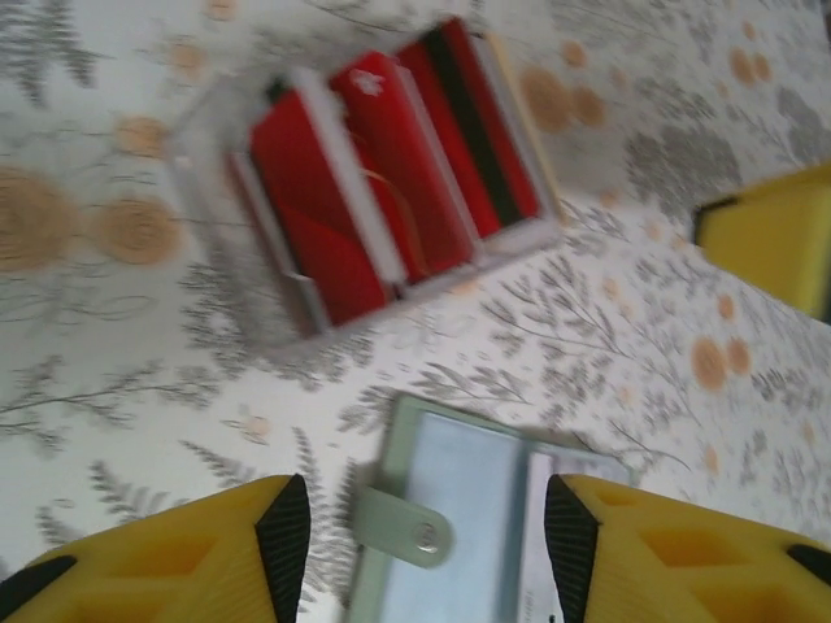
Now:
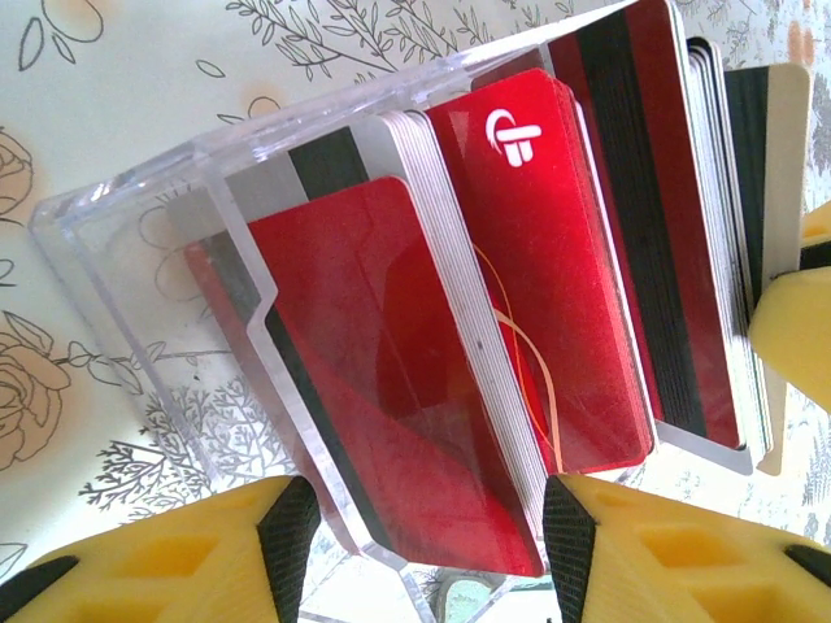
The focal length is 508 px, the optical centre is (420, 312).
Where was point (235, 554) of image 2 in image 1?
on the gripper
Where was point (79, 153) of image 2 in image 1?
[184, 130]
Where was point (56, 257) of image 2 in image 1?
[172, 173]
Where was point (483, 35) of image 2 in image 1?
hidden
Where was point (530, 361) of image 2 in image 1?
[397, 198]
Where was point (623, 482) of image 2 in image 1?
[580, 384]
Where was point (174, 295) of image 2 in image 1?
[226, 196]
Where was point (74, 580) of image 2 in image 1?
on the gripper
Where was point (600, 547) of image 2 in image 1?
on the gripper
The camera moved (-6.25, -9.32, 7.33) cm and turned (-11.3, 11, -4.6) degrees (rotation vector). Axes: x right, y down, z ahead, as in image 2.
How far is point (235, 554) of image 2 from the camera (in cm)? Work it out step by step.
In image 1: it moves with the camera, so can't triangulate
Depth by eye ≈ 6.3 cm
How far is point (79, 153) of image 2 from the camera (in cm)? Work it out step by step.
In image 1: (184, 130)
Lens distortion: small
Without the rotation = (184, 130) rotated by (11.3, -11, 4.6) degrees = (40, -55)
Shift in y = -55 - 153 = -208 px
Pixels from centre = -55 - 312 = -367 px
Depth = (focal length · move down - pixels from centre · move ahead) / shift = (508 · (-9.32) - (-367) · 7.33) / (-208) = (-4734.56 - (-2690.11)) / (-208) = -2044.45 / (-208) = 9.8 cm
